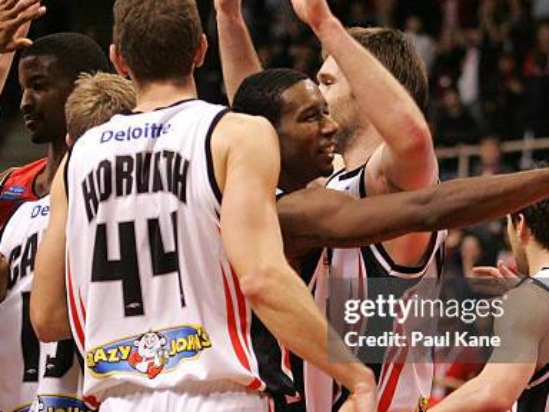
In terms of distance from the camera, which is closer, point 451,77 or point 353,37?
point 353,37

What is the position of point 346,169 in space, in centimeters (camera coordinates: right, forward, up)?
(26, 518, 13)

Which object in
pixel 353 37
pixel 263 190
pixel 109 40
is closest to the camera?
pixel 263 190

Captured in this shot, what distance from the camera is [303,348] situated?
3925 millimetres

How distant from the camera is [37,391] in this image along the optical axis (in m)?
5.01

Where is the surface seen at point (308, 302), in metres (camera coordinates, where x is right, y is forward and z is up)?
(0.09, 3.96, -0.27)

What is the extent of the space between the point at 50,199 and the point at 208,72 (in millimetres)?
13843

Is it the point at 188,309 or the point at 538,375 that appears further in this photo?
the point at 538,375

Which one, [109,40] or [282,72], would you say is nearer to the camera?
[282,72]

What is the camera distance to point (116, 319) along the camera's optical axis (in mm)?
4267

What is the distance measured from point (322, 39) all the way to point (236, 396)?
1.17 meters

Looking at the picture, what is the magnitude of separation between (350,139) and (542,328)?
39.0 inches

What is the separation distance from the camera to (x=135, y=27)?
4.37 metres

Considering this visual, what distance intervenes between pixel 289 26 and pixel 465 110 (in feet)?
12.4

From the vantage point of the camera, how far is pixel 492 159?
14.7 m

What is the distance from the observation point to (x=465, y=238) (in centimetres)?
1306

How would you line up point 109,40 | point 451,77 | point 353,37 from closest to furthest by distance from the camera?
point 353,37 < point 451,77 < point 109,40

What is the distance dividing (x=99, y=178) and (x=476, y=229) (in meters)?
9.25

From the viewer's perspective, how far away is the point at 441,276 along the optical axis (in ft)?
16.7

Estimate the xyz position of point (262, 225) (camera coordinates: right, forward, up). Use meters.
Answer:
(-0.03, 4.02, -0.05)

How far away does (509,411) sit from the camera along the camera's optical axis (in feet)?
17.7

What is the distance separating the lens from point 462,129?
16361 mm

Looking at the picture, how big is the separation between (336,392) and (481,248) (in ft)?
26.9
